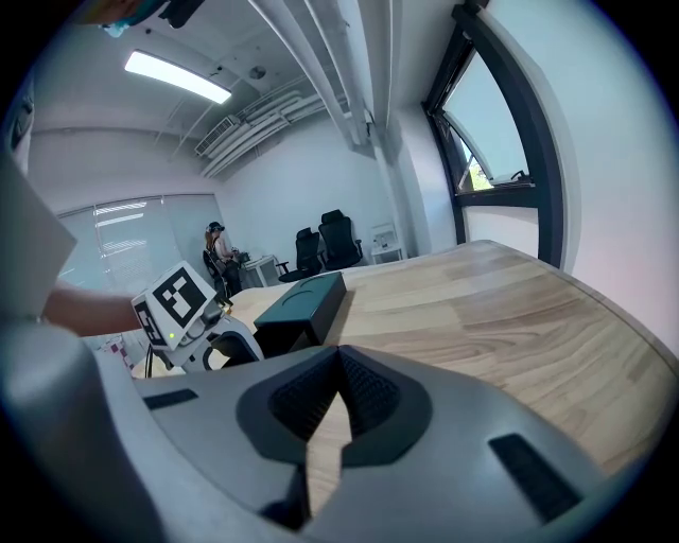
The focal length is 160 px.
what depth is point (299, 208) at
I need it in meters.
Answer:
2.58m
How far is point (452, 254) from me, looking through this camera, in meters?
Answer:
0.52m
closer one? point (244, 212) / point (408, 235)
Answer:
Point (408, 235)
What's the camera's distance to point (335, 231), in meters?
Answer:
2.45m
